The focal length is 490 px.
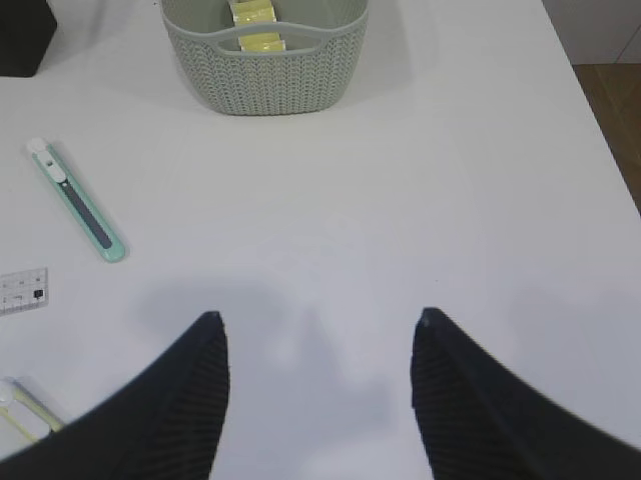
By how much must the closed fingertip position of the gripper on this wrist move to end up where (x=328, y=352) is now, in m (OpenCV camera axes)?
(0.005, 0.058, 0.191)

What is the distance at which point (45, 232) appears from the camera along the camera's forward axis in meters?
0.352

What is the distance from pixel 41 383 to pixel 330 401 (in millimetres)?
174

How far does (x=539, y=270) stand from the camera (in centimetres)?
34.7

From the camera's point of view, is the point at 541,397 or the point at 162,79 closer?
the point at 541,397

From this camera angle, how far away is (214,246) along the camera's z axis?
1.148ft

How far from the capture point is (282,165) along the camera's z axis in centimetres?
38.9

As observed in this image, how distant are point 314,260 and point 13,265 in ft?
0.674

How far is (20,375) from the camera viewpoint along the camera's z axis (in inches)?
11.84

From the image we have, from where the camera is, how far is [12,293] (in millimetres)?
327

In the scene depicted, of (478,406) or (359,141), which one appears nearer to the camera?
(478,406)

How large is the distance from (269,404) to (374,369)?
0.067 m

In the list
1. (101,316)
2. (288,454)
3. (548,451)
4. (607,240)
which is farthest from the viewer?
(607,240)

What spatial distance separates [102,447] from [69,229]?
32.5cm

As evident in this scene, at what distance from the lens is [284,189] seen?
37.8cm

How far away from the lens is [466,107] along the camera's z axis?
42.6 cm

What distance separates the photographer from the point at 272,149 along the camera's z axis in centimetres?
39.7

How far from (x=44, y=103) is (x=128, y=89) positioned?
6.8 cm

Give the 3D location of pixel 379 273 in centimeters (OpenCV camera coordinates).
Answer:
(4.0, 3.6, 34.3)

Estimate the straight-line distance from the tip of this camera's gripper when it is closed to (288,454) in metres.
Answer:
0.195

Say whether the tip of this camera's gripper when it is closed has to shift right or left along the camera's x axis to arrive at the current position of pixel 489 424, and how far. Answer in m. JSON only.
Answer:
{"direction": "right", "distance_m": 0.026}

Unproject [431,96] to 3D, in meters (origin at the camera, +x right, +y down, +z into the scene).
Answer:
(0.096, -0.110, 0.433)

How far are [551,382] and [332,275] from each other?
153 millimetres

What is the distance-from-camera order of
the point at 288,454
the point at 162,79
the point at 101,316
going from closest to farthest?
1. the point at 288,454
2. the point at 101,316
3. the point at 162,79

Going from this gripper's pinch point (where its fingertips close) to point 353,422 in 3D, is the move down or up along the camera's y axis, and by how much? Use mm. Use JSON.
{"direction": "down", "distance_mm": 94}

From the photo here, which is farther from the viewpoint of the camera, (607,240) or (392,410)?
(607,240)

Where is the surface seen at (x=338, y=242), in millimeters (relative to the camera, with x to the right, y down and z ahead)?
(11, 15, 354)
